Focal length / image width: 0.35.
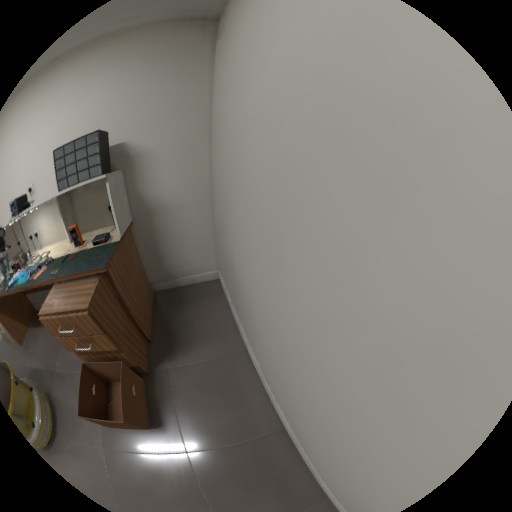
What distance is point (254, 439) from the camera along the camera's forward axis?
1.952ft

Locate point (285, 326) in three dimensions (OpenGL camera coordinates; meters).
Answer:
(0.089, -0.212, -0.500)

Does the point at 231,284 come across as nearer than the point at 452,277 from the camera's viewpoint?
No

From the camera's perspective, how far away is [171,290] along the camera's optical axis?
1.589 meters

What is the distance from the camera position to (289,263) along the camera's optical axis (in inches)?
16.48

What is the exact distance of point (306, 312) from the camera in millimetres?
379

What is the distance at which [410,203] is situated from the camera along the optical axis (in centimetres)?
13.3

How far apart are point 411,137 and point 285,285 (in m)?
0.417

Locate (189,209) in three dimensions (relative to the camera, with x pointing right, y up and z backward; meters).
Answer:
(-0.536, 0.375, -1.328)

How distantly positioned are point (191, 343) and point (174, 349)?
13.9 cm

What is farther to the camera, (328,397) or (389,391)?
(328,397)

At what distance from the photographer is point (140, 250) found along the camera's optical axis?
1.319 meters

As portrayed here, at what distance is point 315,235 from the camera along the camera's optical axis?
12.14 inches

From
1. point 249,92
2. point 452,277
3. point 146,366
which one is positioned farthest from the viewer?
point 146,366

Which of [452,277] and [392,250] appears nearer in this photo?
[452,277]

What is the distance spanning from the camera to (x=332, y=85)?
0.162 m

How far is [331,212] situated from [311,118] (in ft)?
0.567

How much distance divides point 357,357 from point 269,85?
627mm

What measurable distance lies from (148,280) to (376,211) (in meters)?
1.753

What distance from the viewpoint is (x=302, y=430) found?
47.9 centimetres

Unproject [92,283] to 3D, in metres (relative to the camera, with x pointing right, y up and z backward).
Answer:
(-0.812, -0.137, -0.608)

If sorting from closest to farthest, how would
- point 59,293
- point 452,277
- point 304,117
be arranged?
point 452,277, point 304,117, point 59,293

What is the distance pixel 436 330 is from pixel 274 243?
0.413m
